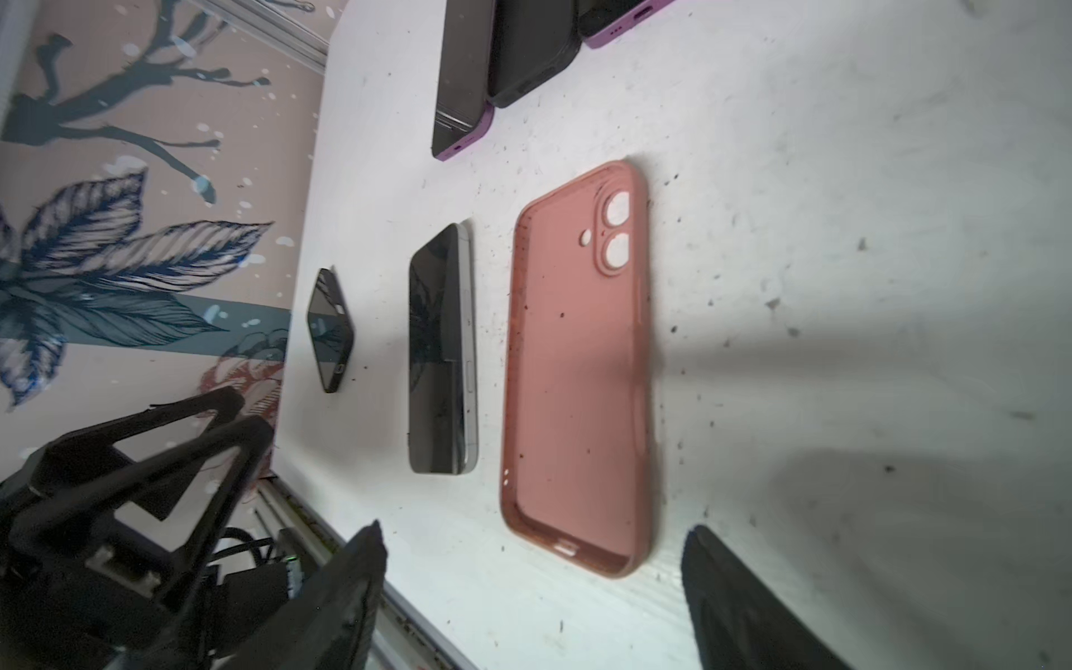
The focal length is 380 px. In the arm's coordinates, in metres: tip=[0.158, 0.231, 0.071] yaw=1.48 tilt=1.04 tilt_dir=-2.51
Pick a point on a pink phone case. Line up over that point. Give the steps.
Pink phone case: at (575, 489)
Going straight down, the gripper lands at: (656, 508)
Offset right in the picture ≈ -0.036 m
Offset up in the picture ≈ 0.002 m
Picture right, in the arm's axes = (cos(yaw), sin(yaw)) = (cos(1.48), sin(1.48)) = (0.091, 0.996)
Picture up, in the arm's axes = (-sin(yaw), cos(yaw)) = (-0.996, 0.091)
Move = offset right × picture right + offset up × picture up = -0.036 × (0.091, 0.996) + 0.002 × (-0.996, 0.091) = (-0.005, -0.036) m
New position = tip + move = (0.158, 0.231) + (-0.005, -0.036) = (0.153, 0.195) m
Distance to move = √((-0.005)² + (-0.036)²) = 0.036 m
Lined up before the move (within 0.02 m)? 0.036 ≥ 0.02, so no
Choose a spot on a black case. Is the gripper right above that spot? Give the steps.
Black case: at (534, 38)
Going straight down, the gripper lands at: (656, 508)
Offset right in the picture ≈ -0.049 m
Offset up in the picture ≈ 0.228 m
Picture right, in the arm's axes = (cos(yaw), sin(yaw)) = (cos(1.48), sin(1.48)) = (0.091, 0.996)
Picture up, in the arm's axes = (-sin(yaw), cos(yaw)) = (-0.996, 0.091)
Move = offset right × picture right + offset up × picture up = -0.049 × (0.091, 0.996) + 0.228 × (-0.996, 0.091) = (-0.232, -0.028) m
New position = tip + move = (0.158, 0.231) + (-0.232, -0.028) = (-0.074, 0.203) m
Distance to move = √((-0.232)² + (-0.028)²) = 0.234 m
Lined up (within 0.02 m)? 0.234 ≥ 0.02, so no
